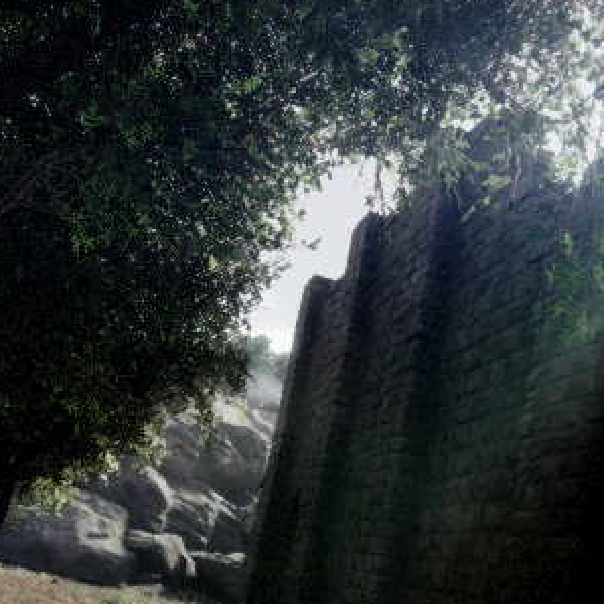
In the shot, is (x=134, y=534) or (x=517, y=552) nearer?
(x=517, y=552)

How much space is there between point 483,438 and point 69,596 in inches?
625

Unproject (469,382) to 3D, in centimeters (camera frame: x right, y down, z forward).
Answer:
(290, 140, 1129)

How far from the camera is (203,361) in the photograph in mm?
16396

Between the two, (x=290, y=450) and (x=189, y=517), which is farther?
(x=189, y=517)

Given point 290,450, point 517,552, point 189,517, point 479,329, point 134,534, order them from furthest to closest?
point 189,517 > point 134,534 > point 290,450 > point 479,329 > point 517,552

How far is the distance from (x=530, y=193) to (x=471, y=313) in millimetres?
2186

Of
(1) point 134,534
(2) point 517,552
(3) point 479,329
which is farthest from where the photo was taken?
(1) point 134,534

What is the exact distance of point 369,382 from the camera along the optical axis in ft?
52.0

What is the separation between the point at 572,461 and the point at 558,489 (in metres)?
0.38

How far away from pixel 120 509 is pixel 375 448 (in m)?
18.5

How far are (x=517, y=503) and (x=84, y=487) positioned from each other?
25.7 m

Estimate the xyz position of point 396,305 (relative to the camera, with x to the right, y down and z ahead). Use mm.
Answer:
(2236, 121, 15779)

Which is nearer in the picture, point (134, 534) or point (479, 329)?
point (479, 329)

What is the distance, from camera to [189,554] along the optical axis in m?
29.0

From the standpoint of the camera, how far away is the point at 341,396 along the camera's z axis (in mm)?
16678

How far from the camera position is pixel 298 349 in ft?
73.3

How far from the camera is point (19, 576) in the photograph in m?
20.9

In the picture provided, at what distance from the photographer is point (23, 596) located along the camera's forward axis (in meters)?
17.2

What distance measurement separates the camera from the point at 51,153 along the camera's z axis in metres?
4.23

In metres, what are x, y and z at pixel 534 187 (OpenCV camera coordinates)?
(3.89, -1.85, 11.60)

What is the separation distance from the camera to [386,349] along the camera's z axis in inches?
610

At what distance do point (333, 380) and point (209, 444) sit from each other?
418cm
